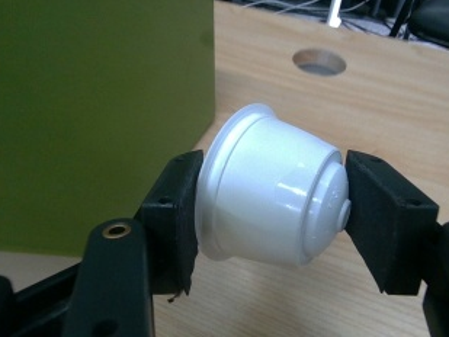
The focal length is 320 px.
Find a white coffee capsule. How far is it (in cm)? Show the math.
Pixel: (272, 196)
Opposite edges: (200, 178), (348, 191)
Size in the image = √((348 - 200)² + (191 - 178)²) = 149 px
Physical size ≈ 4.3 cm
Distance = focal length × physical size / size in the image = 320 × 4.3 / 149 = 9.2 cm
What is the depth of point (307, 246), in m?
0.085
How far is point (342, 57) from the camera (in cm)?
30.7
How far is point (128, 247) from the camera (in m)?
0.061
